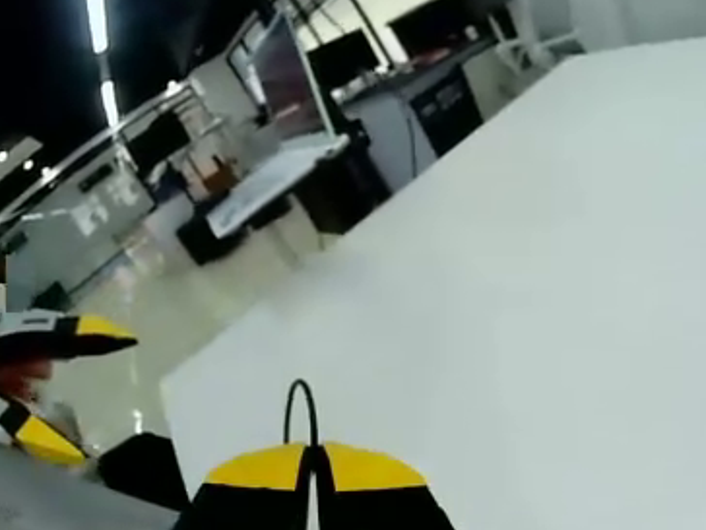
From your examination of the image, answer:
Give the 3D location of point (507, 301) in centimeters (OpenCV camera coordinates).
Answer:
(12.8, 3.2, 32.4)

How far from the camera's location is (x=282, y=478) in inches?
3.19

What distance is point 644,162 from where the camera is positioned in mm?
364

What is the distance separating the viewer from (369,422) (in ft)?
0.950

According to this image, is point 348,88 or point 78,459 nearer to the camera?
point 78,459

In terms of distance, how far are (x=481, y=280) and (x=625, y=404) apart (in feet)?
0.624

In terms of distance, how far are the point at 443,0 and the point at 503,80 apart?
41.29 inches

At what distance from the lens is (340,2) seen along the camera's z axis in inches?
143.44

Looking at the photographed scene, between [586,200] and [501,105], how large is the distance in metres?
2.127

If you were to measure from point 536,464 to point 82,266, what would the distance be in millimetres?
5488

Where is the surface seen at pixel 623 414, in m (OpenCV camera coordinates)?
(0.157, 0.087, 0.188)

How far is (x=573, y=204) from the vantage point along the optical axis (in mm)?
382

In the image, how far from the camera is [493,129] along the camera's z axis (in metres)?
0.683

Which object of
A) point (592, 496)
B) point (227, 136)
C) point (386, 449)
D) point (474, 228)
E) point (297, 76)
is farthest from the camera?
point (227, 136)

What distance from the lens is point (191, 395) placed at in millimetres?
437

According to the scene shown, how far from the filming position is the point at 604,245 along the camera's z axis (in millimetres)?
310

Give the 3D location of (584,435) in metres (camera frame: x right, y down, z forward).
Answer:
(0.134, 0.098, 0.194)

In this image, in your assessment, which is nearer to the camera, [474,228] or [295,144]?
[474,228]

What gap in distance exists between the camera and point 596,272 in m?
0.291

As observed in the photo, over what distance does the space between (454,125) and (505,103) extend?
390 mm

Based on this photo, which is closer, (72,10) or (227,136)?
(72,10)

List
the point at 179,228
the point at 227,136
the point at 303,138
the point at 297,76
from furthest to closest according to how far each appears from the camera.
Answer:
the point at 227,136, the point at 179,228, the point at 303,138, the point at 297,76

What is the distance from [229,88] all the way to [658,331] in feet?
16.962
